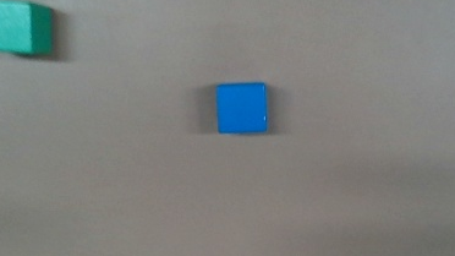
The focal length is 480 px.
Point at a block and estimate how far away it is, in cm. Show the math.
Position in the image: (15, 25)
Opposite edges: (14, 52), (17, 0)
Span in the image = sqrt((17 - 14)^2 + (52 - 0)^2) = 52 px
Real span ≈ 5.0 cm
Depth = focal length * real span / span in the image = 480 * 5.0 / 52 = 46.2 cm
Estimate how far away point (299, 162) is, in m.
0.544
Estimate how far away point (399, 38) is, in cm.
51.5
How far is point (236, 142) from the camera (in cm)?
53.8
